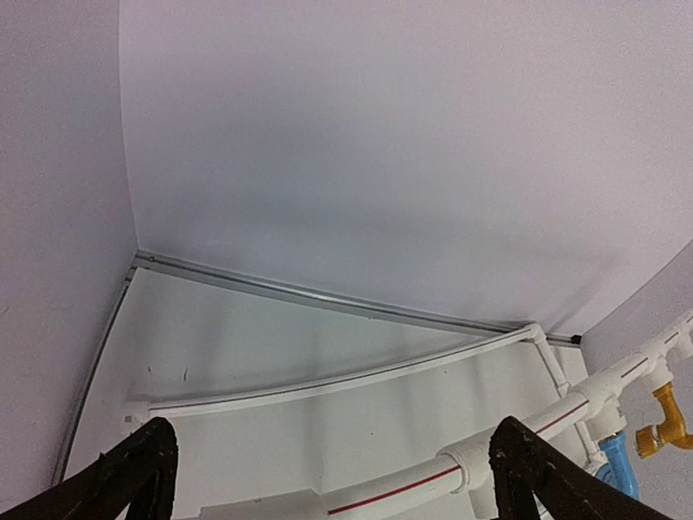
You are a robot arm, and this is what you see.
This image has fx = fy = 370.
Estimate the camera's range to the surface at x=427, y=404.
=> 639 millimeters
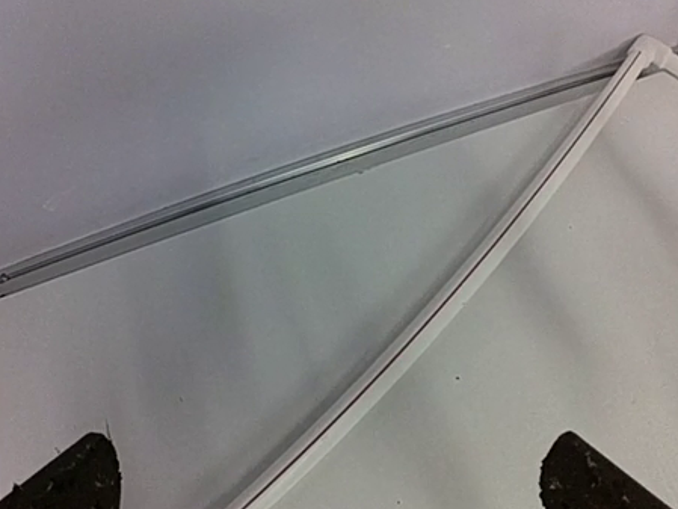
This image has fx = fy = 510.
Estimate the camera's range to the surface at x=70, y=79.
=> 385 millimeters
